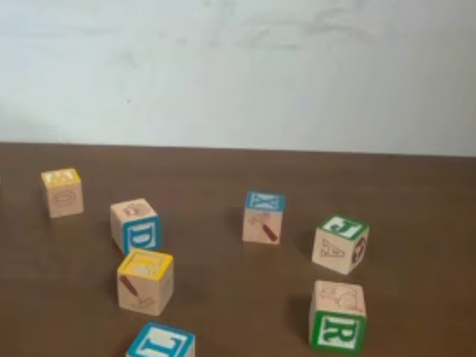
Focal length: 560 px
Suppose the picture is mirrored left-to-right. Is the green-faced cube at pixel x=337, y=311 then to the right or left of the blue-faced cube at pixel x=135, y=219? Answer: Left.
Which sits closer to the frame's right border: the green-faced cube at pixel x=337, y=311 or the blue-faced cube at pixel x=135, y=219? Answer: The green-faced cube.
